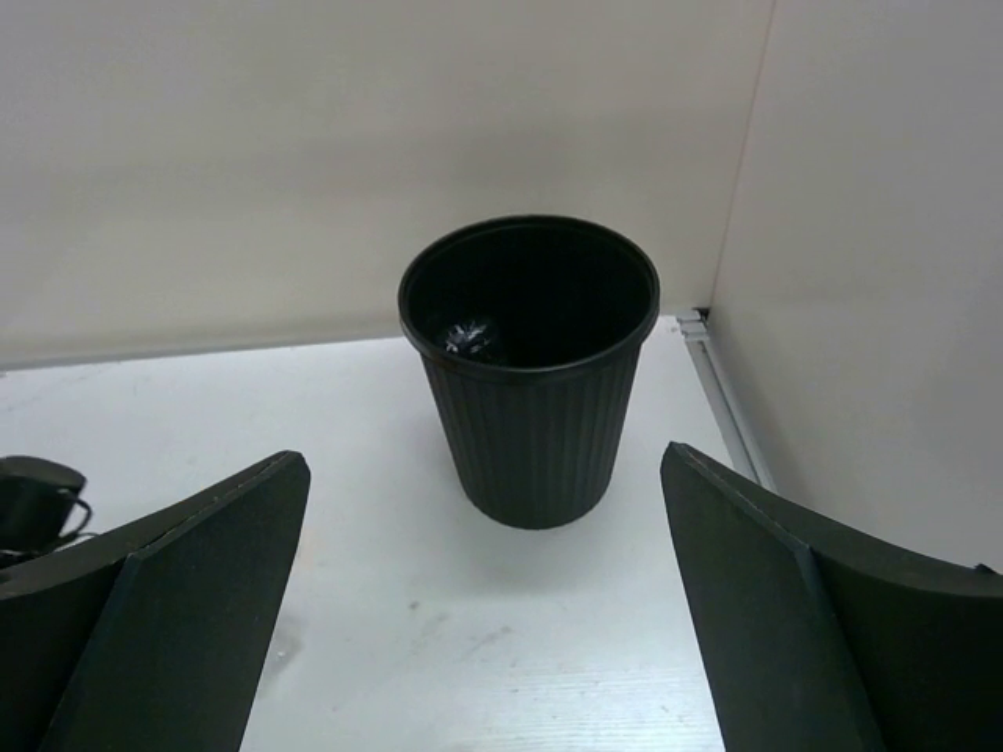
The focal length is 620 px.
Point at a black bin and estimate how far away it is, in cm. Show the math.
Pixel: (561, 290)
Opposite edges: (471, 499), (553, 216)
Size in pixels = √((553 − 471)² + (499 − 216)²) = 295 px
Physical size ≈ 31.7 cm
Depth = focal length × physical size ÷ size in pixels = 620 × 31.7 ÷ 295 = 66.6 cm
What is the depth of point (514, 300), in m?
0.691
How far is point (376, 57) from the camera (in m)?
0.690
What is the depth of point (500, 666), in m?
0.585
